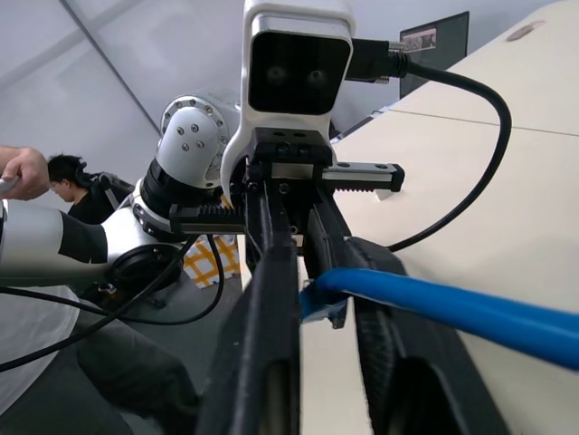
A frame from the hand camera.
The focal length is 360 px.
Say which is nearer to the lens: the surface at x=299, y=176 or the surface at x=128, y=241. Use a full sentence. Of the surface at x=299, y=176 and the surface at x=128, y=241, the lower depth value goes to the surface at x=299, y=176.
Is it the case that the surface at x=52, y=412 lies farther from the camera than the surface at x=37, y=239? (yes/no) Yes.
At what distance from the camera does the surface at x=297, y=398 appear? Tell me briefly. The depth of the surface at x=297, y=398 is 6.2 cm.
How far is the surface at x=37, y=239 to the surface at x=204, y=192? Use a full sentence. The surface at x=37, y=239 and the surface at x=204, y=192 are 13.3 cm apart.
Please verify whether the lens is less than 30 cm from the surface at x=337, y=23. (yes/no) Yes.
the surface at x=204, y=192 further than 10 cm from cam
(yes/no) Yes.
